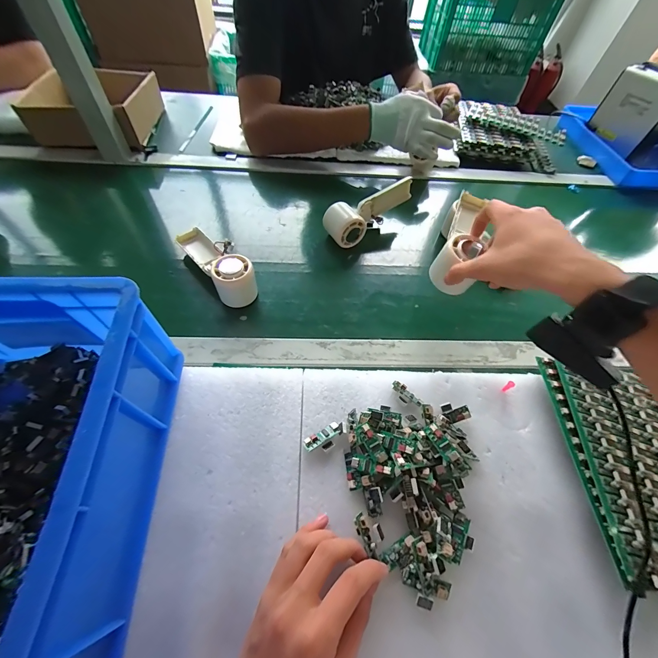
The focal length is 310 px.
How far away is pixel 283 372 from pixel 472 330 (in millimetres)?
295

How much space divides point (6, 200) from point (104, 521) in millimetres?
877

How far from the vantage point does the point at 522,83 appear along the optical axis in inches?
81.49

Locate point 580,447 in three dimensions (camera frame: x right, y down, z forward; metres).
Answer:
(0.261, 0.123, 0.320)

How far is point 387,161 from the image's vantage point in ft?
2.22

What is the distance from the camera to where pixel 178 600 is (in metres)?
0.25

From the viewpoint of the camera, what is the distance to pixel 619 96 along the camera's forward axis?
687 mm

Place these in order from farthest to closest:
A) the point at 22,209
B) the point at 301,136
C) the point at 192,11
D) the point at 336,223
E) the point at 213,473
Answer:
the point at 192,11 > the point at 22,209 > the point at 301,136 > the point at 336,223 > the point at 213,473

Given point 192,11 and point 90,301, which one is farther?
point 192,11

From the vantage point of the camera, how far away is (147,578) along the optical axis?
0.25 meters

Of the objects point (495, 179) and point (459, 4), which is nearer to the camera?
point (495, 179)

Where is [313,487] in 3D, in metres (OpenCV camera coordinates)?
(-0.015, 0.152, 0.296)

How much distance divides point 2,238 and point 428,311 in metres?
0.74

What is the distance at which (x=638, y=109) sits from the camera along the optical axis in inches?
26.30

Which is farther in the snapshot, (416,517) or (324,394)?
(324,394)

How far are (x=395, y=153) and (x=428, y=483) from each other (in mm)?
672

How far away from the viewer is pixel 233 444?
31.1 cm

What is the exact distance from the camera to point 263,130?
0.61 meters

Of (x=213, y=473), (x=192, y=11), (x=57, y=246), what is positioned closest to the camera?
(x=213, y=473)

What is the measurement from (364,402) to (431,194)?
26.08 inches

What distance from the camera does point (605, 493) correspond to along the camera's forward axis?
0.29 m

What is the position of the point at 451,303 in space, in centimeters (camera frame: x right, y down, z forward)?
(18.9, -3.9, 47.4)

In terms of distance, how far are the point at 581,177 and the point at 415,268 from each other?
1.719 ft
